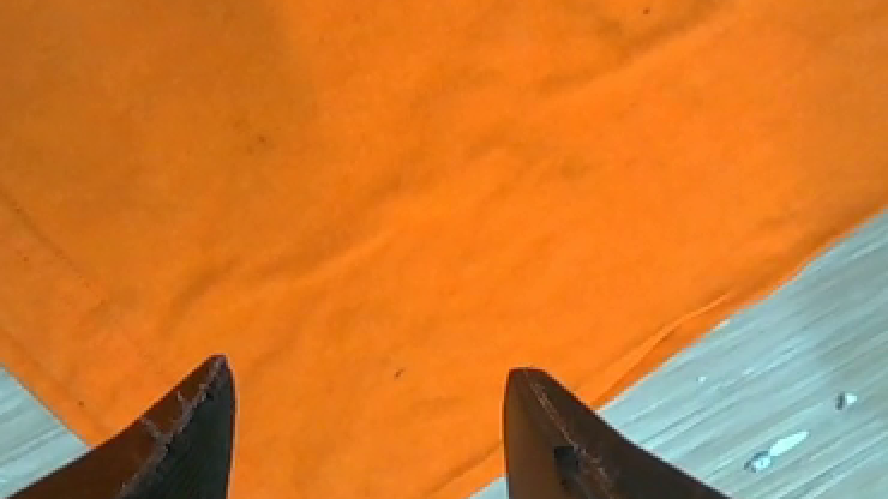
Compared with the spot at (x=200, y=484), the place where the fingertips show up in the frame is higher.
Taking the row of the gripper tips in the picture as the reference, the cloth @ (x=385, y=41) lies above it.
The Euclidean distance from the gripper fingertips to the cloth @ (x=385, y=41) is 0.110 m.
